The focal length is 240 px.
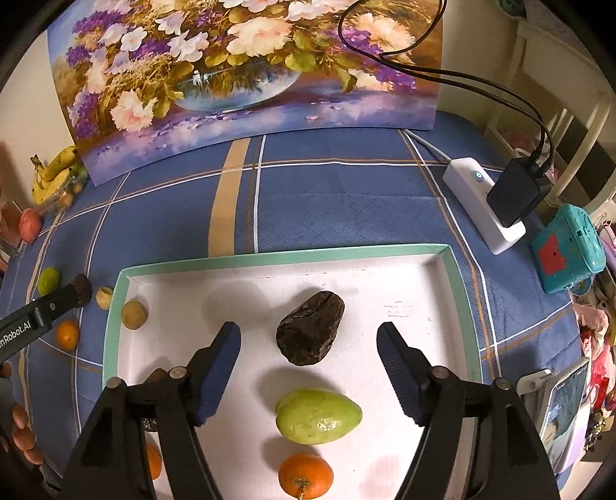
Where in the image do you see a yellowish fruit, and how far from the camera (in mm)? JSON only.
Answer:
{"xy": [134, 315], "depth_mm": 161}

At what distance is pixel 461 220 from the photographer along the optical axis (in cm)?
21.1

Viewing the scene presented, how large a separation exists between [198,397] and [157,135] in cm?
35.2

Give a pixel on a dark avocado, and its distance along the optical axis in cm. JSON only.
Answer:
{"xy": [311, 327], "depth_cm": 14.1}

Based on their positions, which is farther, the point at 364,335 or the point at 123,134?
the point at 123,134

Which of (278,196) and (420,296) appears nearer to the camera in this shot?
(420,296)

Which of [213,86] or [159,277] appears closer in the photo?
[159,277]

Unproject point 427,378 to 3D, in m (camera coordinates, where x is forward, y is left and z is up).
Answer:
(0.067, -0.042, -0.040)

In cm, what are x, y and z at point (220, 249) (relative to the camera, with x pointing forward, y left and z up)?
(20.0, 7.7, 1.3)

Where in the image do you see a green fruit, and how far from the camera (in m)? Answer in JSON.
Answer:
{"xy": [319, 415], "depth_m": 0.113}

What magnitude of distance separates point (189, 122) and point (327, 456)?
39.6cm

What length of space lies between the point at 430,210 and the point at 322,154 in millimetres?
138

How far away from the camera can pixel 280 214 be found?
0.212 meters

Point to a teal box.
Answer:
(566, 250)

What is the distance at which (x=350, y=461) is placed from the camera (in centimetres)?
12.3

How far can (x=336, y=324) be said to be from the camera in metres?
0.152

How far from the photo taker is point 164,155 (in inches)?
11.14

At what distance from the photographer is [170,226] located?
0.712 ft

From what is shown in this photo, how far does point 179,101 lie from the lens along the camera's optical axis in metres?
0.224

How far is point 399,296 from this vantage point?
0.581 feet

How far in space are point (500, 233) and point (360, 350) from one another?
180mm

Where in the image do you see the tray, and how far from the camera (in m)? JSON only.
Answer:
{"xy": [285, 256], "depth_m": 0.171}

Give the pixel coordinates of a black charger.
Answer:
(516, 192)
